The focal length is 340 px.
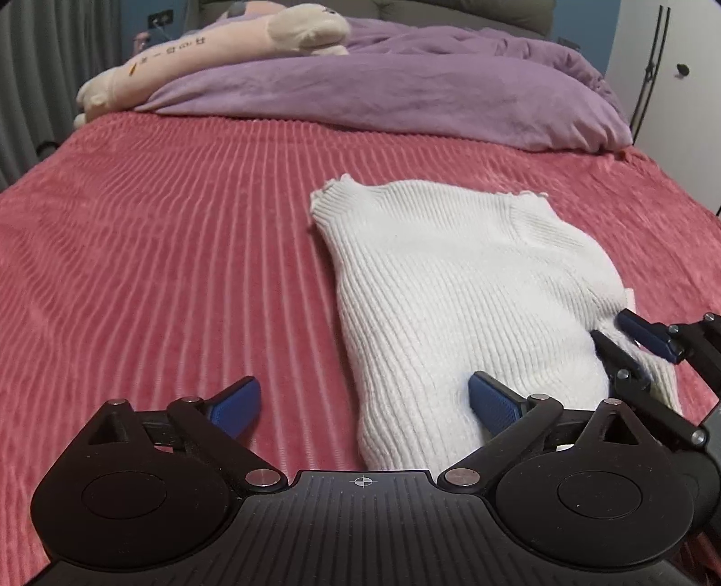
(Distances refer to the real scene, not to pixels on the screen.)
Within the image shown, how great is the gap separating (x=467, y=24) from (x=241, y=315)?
5.490 ft

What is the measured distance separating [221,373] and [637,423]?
0.182m

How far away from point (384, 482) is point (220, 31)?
0.787 m

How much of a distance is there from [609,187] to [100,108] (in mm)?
1032

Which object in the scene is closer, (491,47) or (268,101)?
(268,101)

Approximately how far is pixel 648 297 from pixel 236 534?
372mm

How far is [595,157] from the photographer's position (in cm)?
54.4

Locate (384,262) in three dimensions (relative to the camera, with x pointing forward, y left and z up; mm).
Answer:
(190, -14, 17)

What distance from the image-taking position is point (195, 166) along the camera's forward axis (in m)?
0.346

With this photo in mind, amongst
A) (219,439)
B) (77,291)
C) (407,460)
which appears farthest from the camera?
(77,291)

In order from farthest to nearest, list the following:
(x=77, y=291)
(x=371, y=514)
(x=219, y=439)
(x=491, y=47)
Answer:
(x=491, y=47) > (x=77, y=291) > (x=219, y=439) > (x=371, y=514)

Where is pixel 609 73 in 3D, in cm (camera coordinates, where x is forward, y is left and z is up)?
(137.0, -159.1, 142.2)

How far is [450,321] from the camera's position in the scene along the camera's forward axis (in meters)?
0.155

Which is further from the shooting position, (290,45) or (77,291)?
(290,45)

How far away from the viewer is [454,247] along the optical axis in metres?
0.208

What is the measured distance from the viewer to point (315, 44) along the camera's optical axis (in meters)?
0.505

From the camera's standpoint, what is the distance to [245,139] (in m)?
0.411

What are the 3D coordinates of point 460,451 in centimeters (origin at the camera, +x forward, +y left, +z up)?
(11.3, -3.7, -5.9)

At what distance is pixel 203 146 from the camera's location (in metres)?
0.395

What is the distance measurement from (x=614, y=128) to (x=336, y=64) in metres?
0.611

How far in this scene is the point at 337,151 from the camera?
1.269 ft

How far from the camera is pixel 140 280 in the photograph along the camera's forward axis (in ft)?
0.689

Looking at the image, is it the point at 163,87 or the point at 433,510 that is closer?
the point at 433,510
